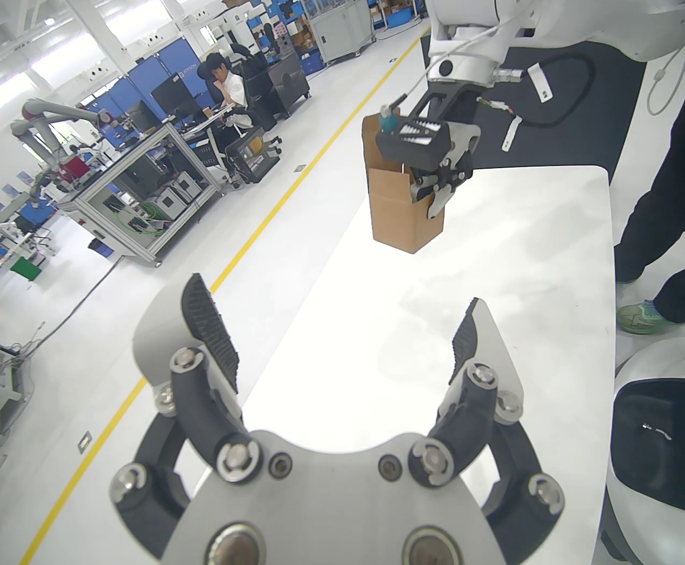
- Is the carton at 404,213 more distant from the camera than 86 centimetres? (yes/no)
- no
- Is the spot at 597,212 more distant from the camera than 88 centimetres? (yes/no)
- no
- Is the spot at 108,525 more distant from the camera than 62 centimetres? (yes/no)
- yes
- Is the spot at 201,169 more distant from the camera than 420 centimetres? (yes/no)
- no
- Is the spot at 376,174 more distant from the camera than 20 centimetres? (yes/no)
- yes
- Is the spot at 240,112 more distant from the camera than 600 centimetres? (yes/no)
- no
